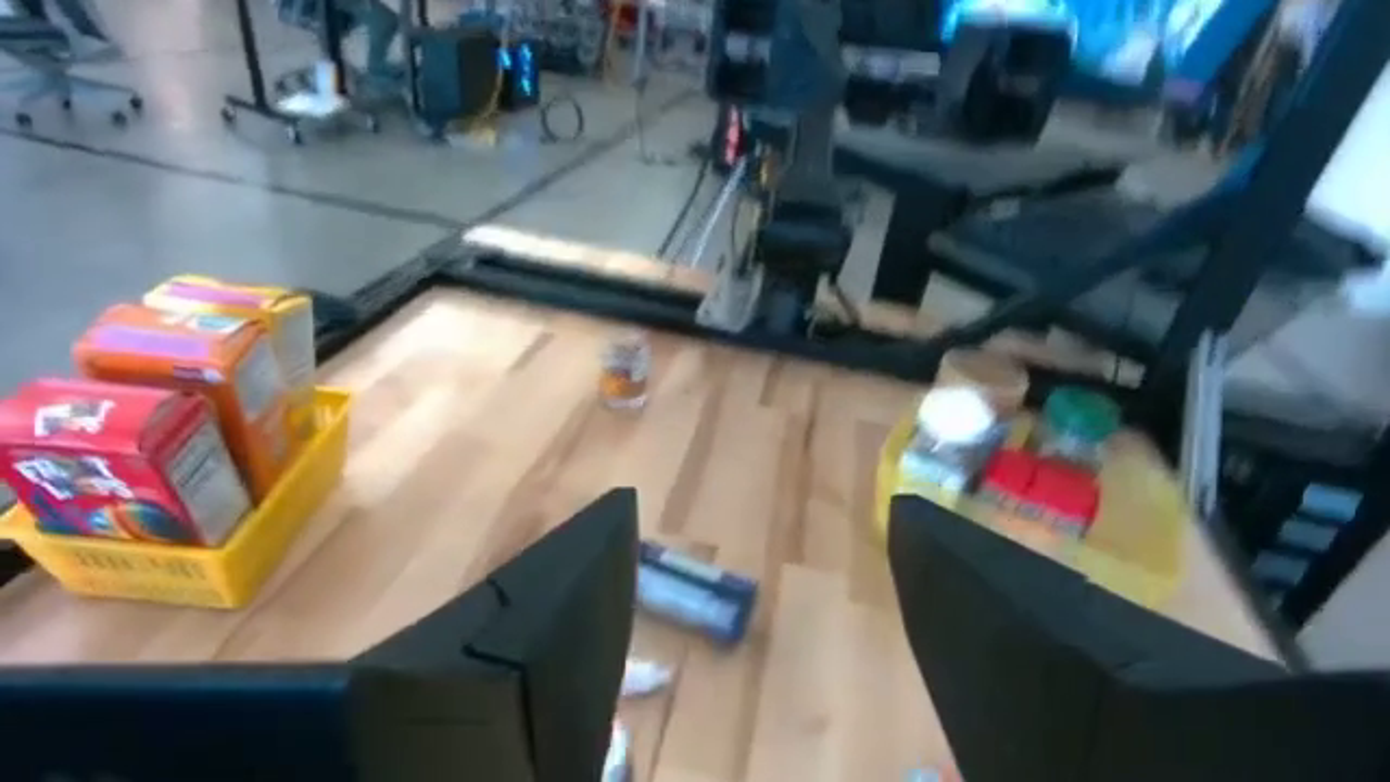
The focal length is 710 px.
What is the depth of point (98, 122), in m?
3.57
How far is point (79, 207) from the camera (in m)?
2.75
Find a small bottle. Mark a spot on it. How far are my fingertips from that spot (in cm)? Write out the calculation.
Where the fingertips would meet: pixel (766, 520), depth ≈ 11.0 cm
Small bottle: pixel (630, 350), depth ≈ 57.5 cm
Ahead = object depth - fingertip depth = 57.5 - 11.0 = 46.5 cm
Right of the fingertips ≈ -6.8 cm
Down from the fingertips ≈ -5.7 cm
Distance = sqrt(ahead^2 + right^2 + down^2) = sqrt(46.5^2 + (-6.8)^2 + (-5.7)^2) = 47.3 cm
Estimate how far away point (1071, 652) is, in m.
0.06
